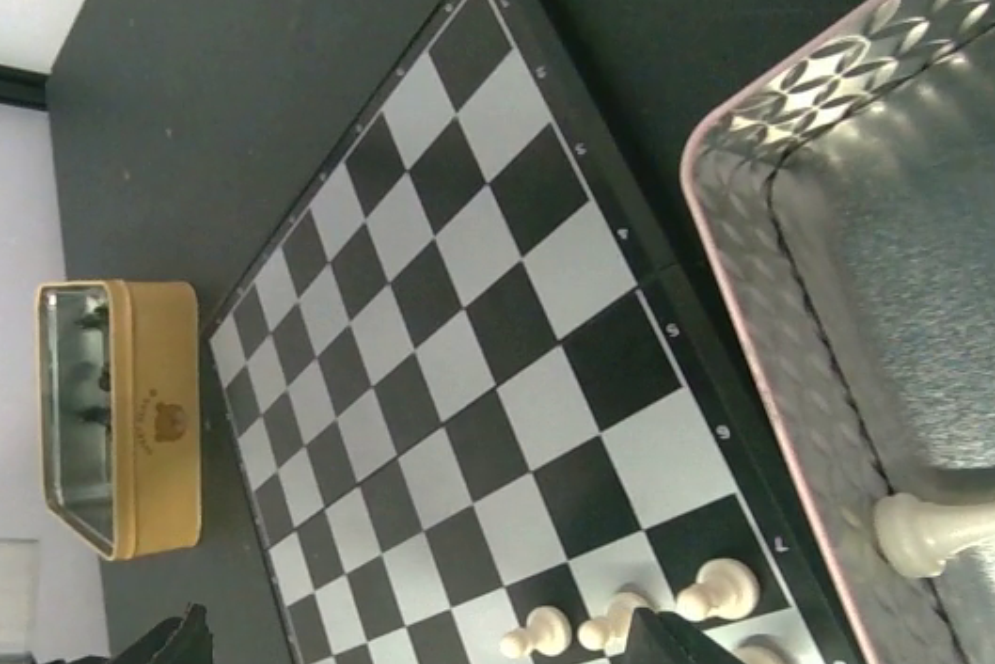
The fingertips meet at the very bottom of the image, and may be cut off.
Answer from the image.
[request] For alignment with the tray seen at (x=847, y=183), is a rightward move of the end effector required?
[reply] Yes
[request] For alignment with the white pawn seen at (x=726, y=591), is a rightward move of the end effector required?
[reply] Yes
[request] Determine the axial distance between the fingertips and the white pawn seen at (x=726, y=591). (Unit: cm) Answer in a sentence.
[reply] The fingertips would draw even with the white pawn seen at (x=726, y=591) after a forward move of 7.9 centimeters.
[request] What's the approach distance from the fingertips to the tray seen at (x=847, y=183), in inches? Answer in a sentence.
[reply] To be level with the tray seen at (x=847, y=183), the gripper must still advance 4.6 inches.
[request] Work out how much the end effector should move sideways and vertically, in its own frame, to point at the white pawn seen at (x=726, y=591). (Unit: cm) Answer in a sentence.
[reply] Aligning the claw with the white pawn seen at (x=726, y=591) in the gripper's own frame takes 8.1 centimeters right and 5.7 centimeters down.
